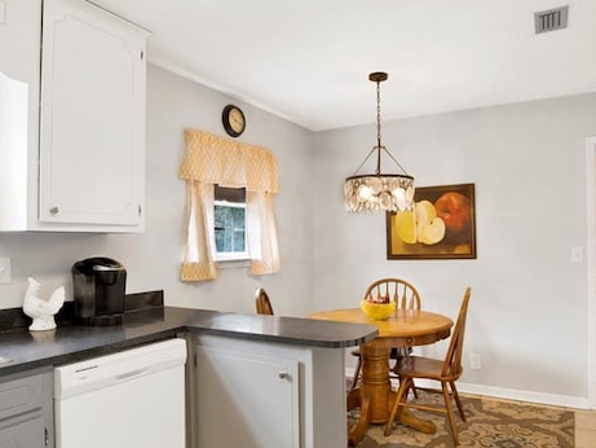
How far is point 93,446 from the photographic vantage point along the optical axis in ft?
5.70

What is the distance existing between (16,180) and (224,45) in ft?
4.24

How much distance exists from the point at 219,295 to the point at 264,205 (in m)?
0.83

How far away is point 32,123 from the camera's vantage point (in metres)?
1.96

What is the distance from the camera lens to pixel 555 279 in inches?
137

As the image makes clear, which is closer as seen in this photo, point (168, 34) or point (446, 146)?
point (168, 34)

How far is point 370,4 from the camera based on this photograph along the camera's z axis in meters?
2.17

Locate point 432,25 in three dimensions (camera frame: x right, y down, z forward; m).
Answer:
(0.67, -0.98, 2.36)

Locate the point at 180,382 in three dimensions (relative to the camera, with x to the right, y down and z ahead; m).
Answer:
(-0.52, 0.71, 2.10)

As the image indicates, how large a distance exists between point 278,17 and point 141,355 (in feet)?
5.47

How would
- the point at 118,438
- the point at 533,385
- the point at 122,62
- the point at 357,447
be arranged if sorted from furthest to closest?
1. the point at 533,385
2. the point at 357,447
3. the point at 122,62
4. the point at 118,438

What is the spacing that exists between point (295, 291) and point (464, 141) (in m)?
1.93

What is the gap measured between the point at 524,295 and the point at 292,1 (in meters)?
2.76

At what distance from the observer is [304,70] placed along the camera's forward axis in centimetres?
300

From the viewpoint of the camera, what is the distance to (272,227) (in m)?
3.80

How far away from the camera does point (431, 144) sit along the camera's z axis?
158 inches

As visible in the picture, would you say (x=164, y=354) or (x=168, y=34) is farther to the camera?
(x=168, y=34)

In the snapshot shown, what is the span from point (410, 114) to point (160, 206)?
2256 mm

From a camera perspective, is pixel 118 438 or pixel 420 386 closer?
pixel 118 438

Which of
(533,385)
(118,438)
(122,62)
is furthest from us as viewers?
(533,385)

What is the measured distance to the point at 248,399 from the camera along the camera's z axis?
2.02 meters

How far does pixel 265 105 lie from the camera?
12.3 feet

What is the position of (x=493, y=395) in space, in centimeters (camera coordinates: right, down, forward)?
(157, 138, 367)
